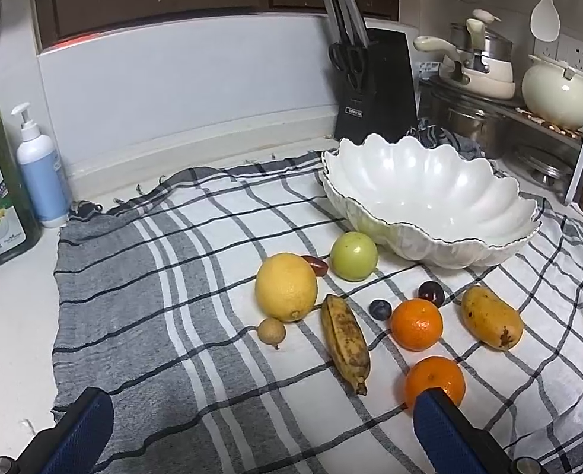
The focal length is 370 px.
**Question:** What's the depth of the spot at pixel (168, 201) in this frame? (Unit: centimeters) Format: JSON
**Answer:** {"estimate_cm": 49.7}

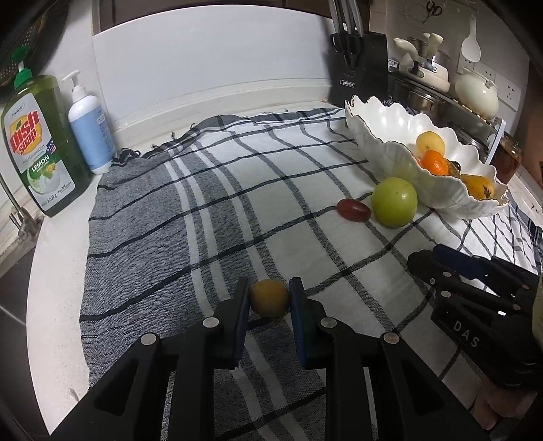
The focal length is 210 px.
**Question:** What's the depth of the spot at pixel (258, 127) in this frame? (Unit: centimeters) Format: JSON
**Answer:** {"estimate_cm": 31.3}

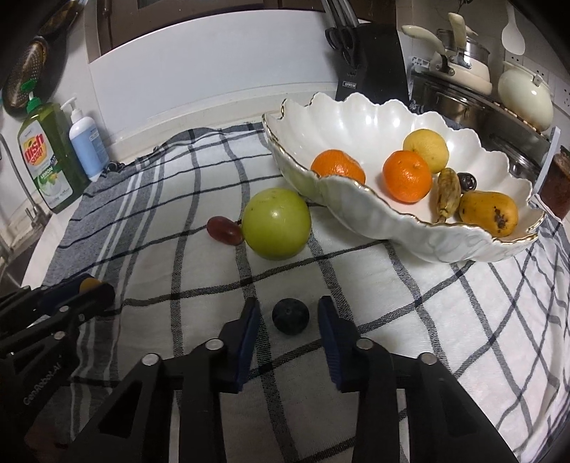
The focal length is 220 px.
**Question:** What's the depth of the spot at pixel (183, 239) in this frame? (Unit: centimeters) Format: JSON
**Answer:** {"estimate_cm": 17.6}

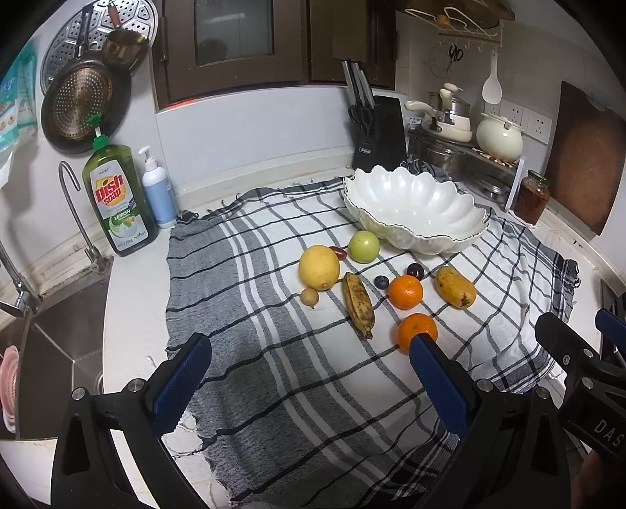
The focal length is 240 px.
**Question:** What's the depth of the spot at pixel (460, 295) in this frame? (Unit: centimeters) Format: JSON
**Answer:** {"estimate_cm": 27.1}

